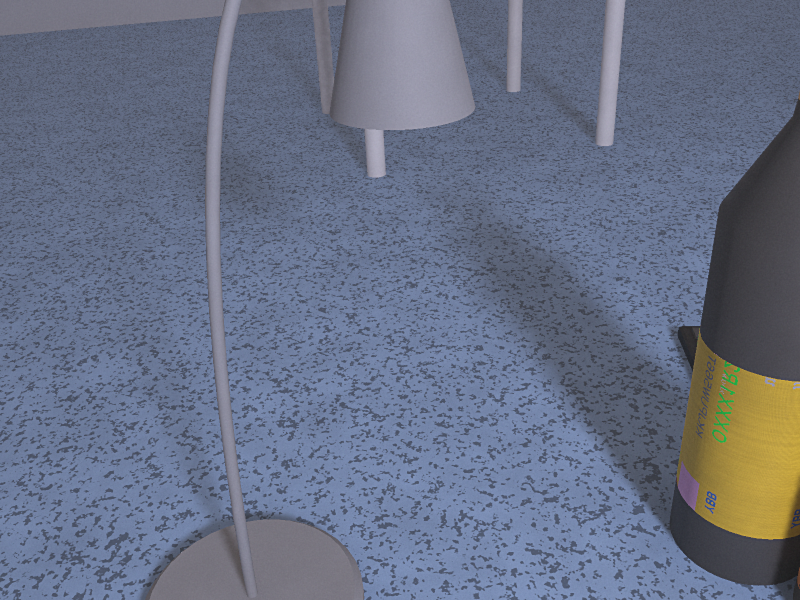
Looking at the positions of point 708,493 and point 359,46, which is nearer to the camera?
point 359,46

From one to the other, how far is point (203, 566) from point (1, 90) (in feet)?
5.442

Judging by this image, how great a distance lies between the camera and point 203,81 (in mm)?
1802

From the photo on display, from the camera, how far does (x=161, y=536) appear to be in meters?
0.559

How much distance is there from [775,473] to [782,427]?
33mm

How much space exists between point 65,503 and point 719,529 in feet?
1.511

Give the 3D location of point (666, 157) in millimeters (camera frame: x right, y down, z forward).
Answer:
(407, -218, 1208)

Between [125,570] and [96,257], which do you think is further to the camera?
[96,257]

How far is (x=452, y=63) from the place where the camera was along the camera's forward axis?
417 mm

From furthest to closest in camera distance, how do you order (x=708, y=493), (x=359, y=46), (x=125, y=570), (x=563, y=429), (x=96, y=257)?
(x=96, y=257) > (x=563, y=429) > (x=125, y=570) > (x=708, y=493) > (x=359, y=46)

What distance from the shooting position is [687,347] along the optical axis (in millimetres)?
720

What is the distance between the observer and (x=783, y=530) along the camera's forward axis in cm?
47.5

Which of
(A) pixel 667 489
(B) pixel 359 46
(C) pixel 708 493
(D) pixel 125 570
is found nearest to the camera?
(B) pixel 359 46

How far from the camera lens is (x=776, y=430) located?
44.2cm

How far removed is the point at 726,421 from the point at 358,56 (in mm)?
292

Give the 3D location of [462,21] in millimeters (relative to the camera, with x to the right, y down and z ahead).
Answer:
(184, -822, 2335)

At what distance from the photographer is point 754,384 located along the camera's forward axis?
0.436 meters

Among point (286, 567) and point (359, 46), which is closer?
point (359, 46)

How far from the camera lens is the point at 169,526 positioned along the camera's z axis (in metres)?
0.567

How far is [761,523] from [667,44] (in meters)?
1.691

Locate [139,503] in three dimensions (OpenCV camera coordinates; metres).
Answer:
(-0.194, 0.152, 0.590)

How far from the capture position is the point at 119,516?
0.578 meters

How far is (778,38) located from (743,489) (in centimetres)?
178.9
